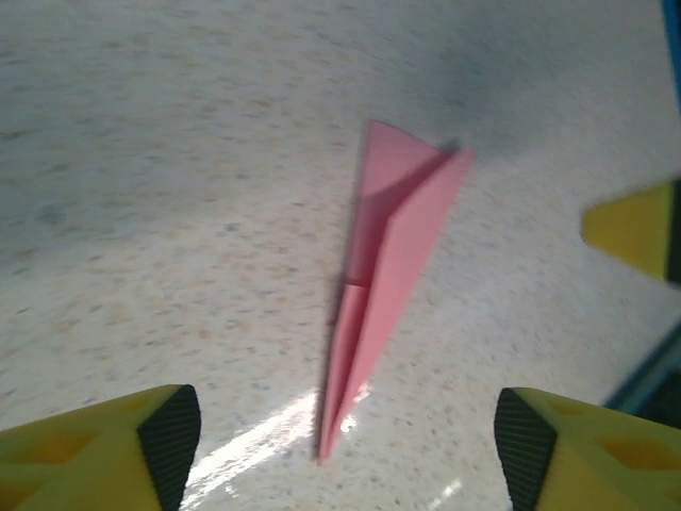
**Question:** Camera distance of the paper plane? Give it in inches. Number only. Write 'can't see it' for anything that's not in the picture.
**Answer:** 9.1

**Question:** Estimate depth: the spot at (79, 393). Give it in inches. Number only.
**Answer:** 6.5

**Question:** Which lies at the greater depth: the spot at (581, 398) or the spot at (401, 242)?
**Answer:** spot at (581, 398)

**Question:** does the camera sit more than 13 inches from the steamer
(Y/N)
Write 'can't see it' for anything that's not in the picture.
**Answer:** can't see it

